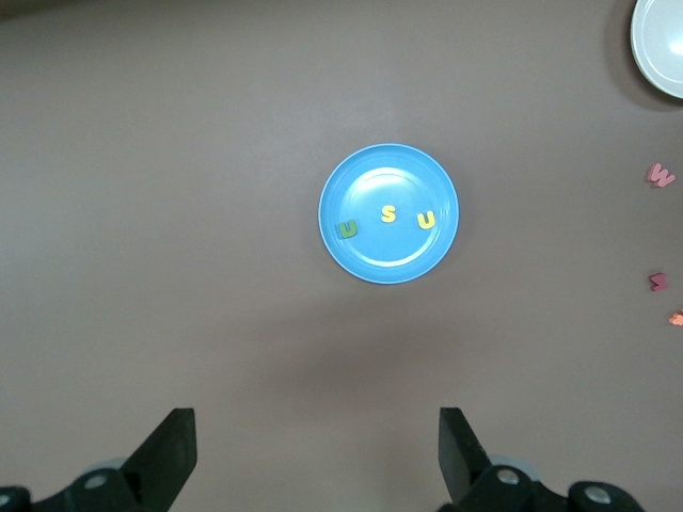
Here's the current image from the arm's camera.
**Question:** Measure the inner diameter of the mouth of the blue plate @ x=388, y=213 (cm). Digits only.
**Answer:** 18.5

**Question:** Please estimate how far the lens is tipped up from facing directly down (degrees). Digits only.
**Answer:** 6

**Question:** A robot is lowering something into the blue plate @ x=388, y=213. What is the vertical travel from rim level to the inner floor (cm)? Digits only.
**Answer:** 1.7

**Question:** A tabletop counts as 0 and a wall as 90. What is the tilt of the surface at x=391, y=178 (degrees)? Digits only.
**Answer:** 3

